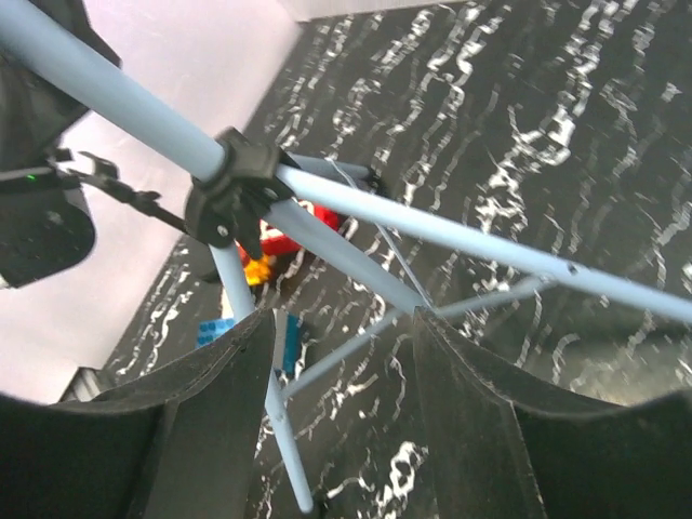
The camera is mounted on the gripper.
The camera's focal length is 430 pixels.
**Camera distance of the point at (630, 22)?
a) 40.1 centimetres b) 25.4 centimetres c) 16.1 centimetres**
a

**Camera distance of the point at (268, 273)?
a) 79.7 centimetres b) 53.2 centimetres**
b

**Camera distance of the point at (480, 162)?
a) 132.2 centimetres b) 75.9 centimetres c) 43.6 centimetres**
c

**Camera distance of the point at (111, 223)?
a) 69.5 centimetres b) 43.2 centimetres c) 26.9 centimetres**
a

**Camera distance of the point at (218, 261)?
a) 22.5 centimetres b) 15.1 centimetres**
a

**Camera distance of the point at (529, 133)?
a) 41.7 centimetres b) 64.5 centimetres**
a

